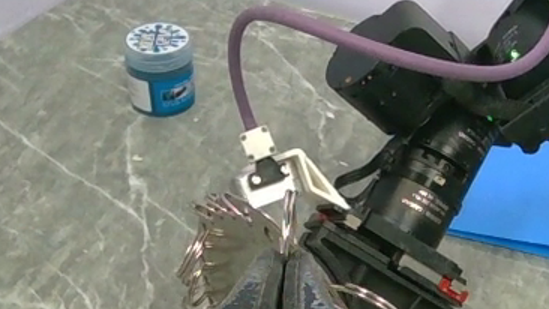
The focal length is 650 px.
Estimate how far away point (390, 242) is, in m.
0.39
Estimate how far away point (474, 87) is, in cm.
38.4
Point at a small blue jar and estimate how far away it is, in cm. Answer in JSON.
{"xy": [159, 45], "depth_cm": 60.5}
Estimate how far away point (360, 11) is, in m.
0.86
